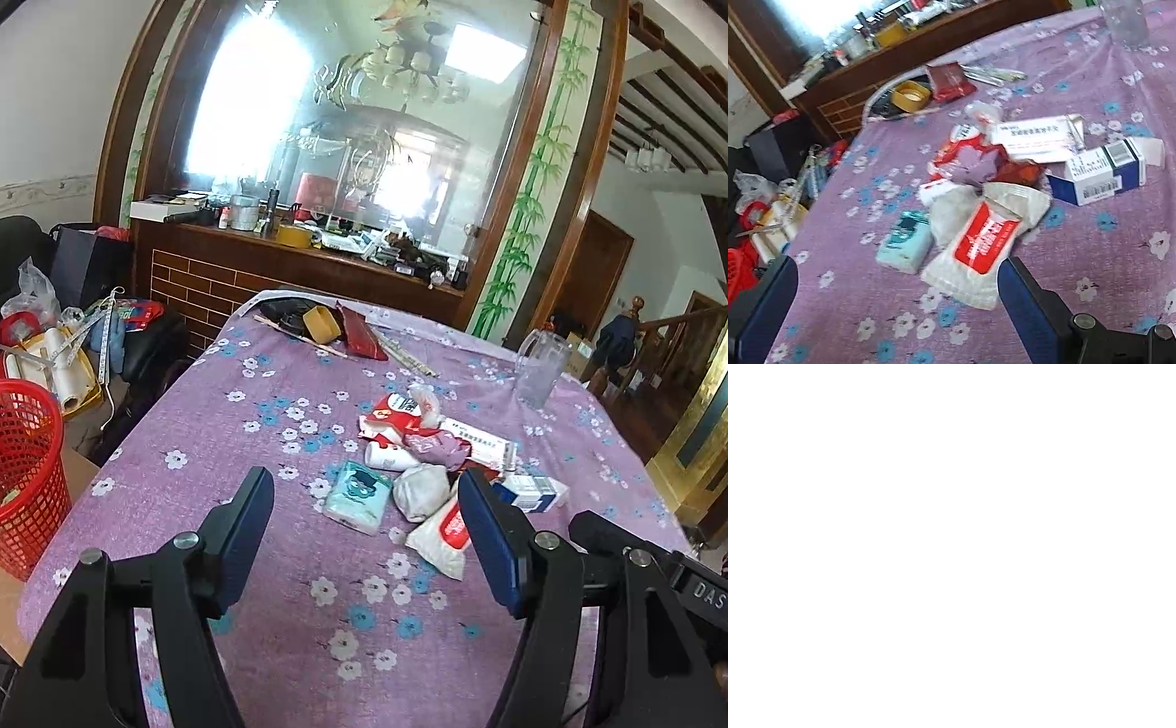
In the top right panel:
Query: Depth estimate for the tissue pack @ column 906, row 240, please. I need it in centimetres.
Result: about 32 centimetres
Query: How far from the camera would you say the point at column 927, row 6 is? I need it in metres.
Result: about 0.95 metres
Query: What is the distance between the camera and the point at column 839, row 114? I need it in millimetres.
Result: about 1252 millimetres
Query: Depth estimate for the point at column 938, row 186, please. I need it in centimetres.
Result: about 36 centimetres
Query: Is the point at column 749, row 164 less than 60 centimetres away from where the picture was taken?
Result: no
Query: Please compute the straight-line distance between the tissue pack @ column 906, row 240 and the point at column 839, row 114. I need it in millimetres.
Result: about 1093 millimetres
